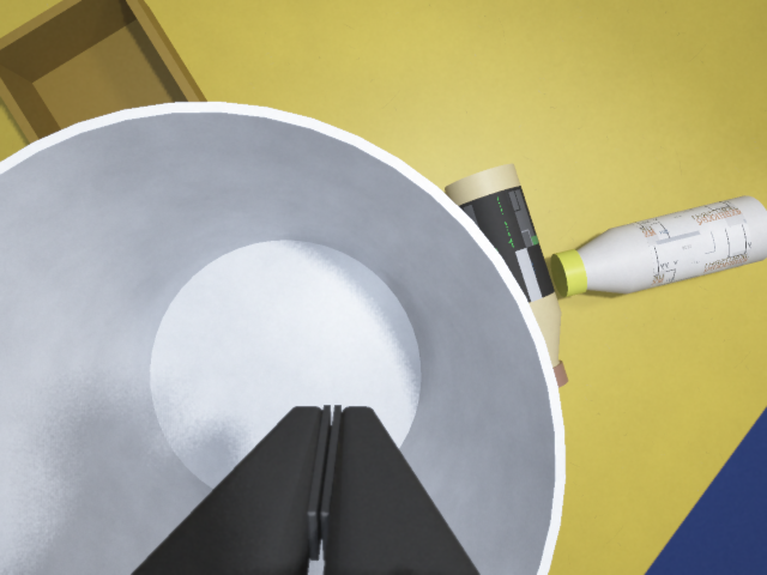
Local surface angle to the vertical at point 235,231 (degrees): 9
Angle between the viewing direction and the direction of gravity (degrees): 1
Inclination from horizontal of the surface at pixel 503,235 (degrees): 3
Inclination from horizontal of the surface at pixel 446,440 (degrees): 81
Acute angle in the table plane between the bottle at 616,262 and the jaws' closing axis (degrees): 14
